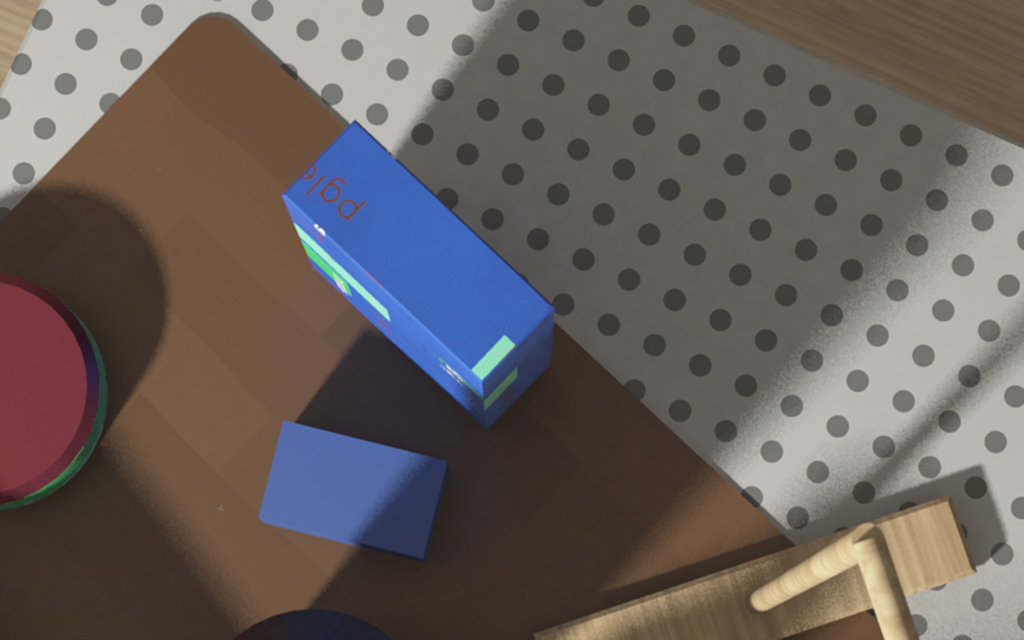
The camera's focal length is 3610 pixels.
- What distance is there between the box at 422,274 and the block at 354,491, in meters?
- 0.16m
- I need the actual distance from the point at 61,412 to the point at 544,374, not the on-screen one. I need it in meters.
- 0.18m
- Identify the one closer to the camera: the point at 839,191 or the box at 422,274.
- The box at 422,274
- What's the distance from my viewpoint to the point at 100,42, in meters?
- 1.35m
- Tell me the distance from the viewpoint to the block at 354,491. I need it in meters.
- 1.29m
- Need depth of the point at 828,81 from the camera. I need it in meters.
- 1.34m
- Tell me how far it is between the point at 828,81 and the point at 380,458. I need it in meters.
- 0.22m
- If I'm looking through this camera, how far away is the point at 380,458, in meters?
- 1.29m
